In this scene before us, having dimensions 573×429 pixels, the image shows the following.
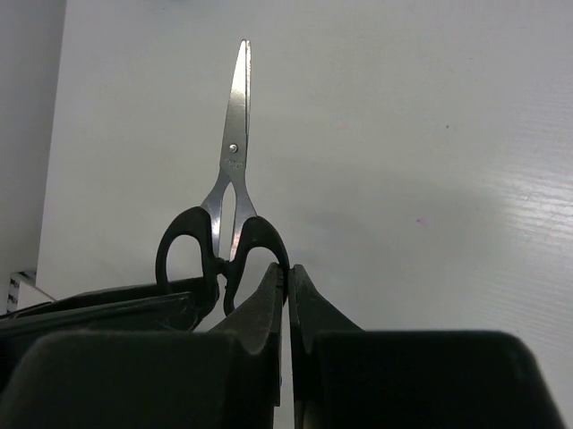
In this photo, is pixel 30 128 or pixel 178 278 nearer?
pixel 178 278

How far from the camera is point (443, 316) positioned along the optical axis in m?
0.28

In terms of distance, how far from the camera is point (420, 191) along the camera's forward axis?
0.958 feet

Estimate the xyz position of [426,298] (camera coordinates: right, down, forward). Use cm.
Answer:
(11.3, 6.8, 29.1)

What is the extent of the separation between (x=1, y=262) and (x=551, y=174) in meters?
0.81

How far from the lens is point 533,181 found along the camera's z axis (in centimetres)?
25.3

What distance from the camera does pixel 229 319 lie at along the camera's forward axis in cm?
8.7

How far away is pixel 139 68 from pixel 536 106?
444 millimetres

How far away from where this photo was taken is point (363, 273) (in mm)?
317

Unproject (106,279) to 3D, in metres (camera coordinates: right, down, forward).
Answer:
(-0.264, 0.089, 0.500)

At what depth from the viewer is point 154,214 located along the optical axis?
44.9cm

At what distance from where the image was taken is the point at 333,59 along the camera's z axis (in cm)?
32.7

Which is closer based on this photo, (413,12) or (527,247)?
(527,247)

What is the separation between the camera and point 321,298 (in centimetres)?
10.2

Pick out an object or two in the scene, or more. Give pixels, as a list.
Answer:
- scissors (235, 179)

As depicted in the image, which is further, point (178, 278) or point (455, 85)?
point (178, 278)

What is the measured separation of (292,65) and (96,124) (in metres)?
0.33
